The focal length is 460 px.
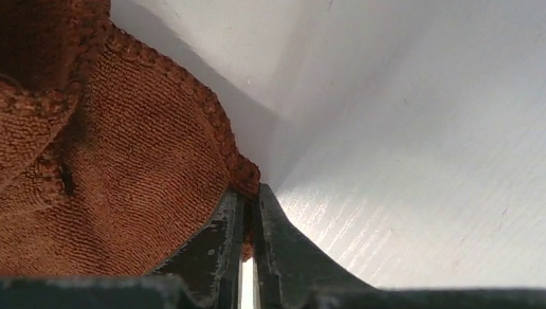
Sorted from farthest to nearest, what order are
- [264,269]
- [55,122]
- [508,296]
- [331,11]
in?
[331,11] → [55,122] → [264,269] → [508,296]

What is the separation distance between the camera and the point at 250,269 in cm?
8.2

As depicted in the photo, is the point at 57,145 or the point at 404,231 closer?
the point at 57,145

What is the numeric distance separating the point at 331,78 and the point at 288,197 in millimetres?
42

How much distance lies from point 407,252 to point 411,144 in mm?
42

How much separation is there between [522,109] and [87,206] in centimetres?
13.3

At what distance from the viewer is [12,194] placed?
0.125 meters

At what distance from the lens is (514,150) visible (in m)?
0.142

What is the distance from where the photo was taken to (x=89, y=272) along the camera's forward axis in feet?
0.493

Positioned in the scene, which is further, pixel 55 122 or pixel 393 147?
pixel 393 147

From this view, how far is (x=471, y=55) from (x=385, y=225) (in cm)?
6.1

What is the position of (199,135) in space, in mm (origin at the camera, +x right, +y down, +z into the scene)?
(-22, -5, 132)

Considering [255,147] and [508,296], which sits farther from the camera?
[255,147]

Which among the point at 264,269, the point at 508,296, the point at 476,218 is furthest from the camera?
the point at 476,218

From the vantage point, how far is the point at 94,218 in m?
0.140

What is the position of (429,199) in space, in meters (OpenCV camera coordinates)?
(0.051, 0.014, 0.151)

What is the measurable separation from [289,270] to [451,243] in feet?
0.323

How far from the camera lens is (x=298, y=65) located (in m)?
0.130

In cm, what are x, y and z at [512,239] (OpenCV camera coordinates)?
(8.1, 2.9, 15.8)

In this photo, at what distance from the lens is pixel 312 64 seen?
0.427 ft

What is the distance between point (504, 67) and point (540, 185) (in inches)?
1.71

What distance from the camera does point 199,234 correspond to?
0.099 metres

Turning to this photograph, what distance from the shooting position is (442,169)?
14.6 cm
